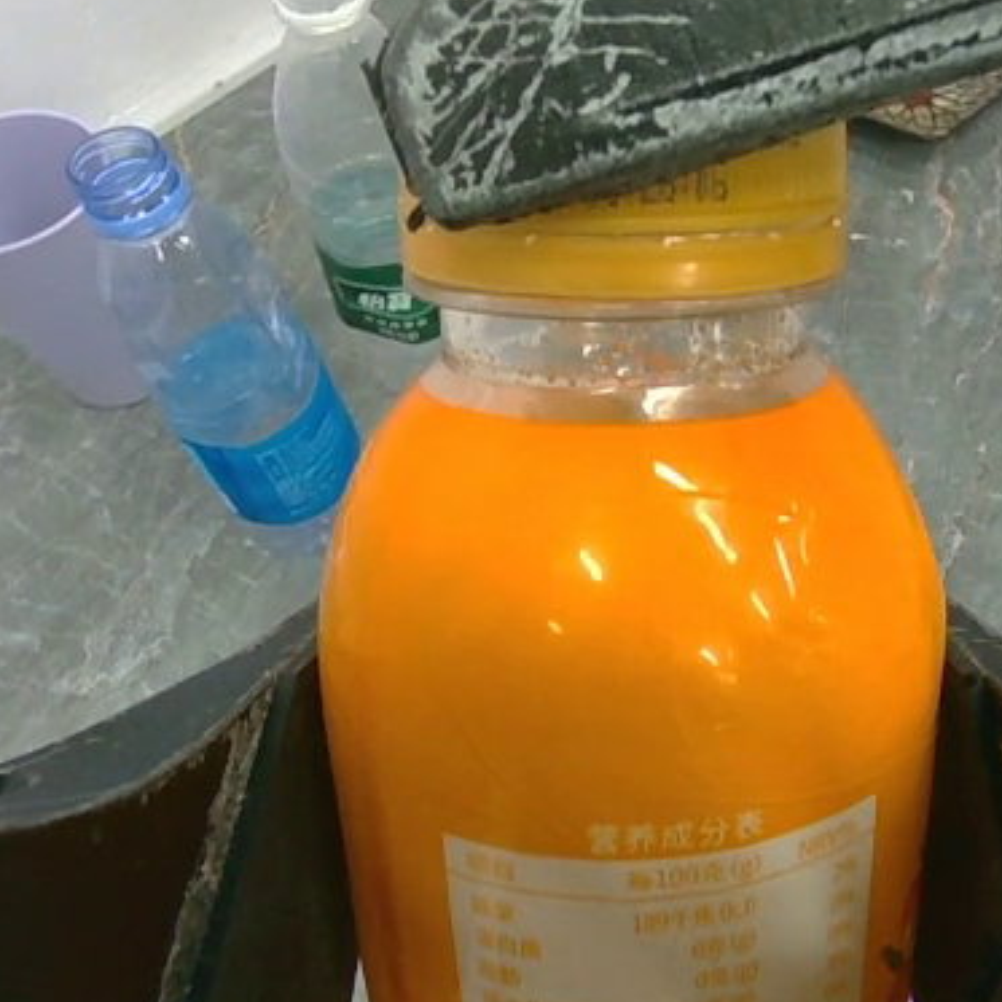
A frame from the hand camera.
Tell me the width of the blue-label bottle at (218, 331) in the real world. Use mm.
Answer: 56mm.
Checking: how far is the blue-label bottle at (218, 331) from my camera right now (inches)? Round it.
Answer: 14in.
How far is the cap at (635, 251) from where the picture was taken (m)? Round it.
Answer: 0.08m.
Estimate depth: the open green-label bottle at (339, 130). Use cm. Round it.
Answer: 40cm.
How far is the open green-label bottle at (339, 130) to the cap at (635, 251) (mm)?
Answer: 350mm.
